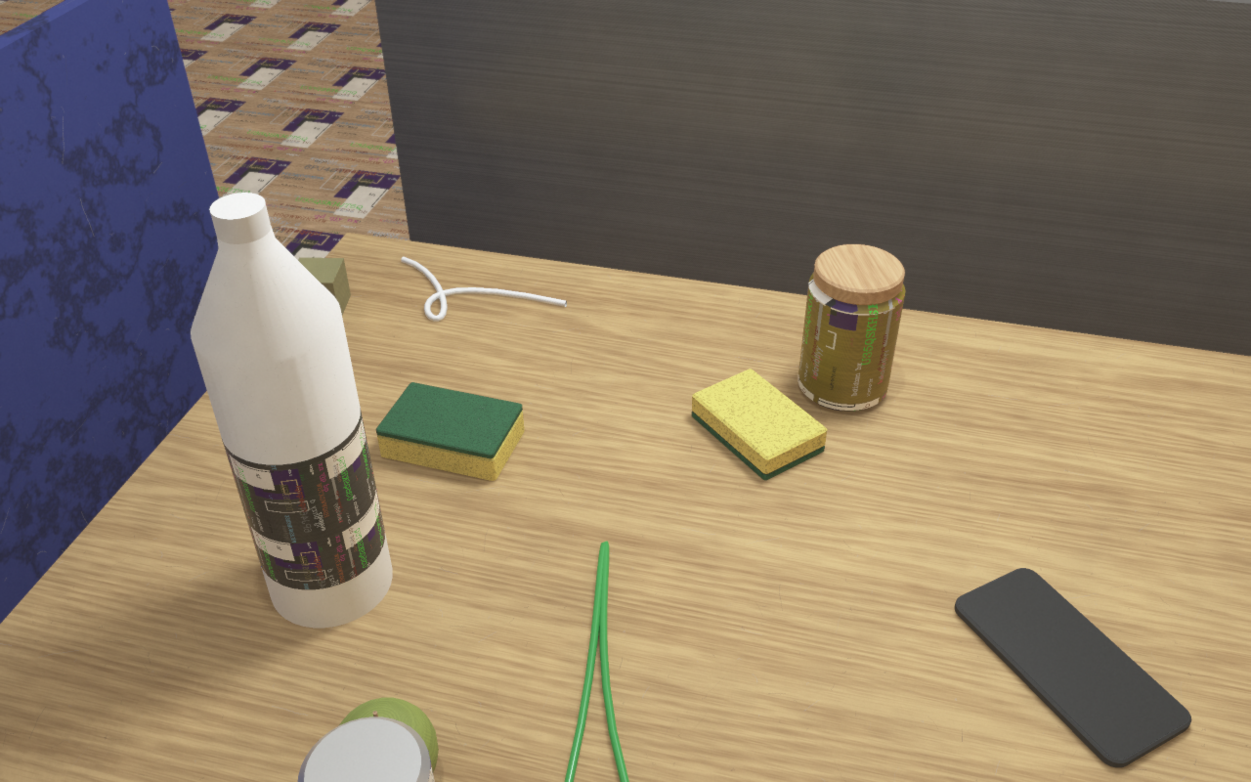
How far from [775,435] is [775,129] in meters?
0.421

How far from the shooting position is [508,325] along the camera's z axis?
42.19 inches

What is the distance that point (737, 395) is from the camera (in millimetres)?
947

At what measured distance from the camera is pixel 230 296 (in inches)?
25.01

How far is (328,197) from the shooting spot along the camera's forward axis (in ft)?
8.542

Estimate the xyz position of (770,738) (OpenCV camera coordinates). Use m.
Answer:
(0.093, 0.222, 0.715)

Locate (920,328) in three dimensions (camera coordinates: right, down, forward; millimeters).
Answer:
(280, -59, 1064)

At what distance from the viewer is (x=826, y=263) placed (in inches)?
36.20

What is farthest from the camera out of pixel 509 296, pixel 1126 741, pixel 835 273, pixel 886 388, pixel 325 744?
pixel 509 296

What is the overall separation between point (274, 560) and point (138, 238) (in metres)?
0.519

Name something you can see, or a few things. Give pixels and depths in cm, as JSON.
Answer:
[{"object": "sponge", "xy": [452, 430], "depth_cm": 90.5}, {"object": "phone", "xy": [1073, 667], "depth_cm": 74.7}]

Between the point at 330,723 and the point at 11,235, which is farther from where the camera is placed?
the point at 11,235

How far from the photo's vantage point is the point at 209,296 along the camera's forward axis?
0.644 m

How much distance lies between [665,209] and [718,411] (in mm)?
416

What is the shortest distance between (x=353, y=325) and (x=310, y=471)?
1.298 feet

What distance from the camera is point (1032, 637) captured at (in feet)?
2.513

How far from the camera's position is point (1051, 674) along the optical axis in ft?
2.434

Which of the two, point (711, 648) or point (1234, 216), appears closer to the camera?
point (711, 648)
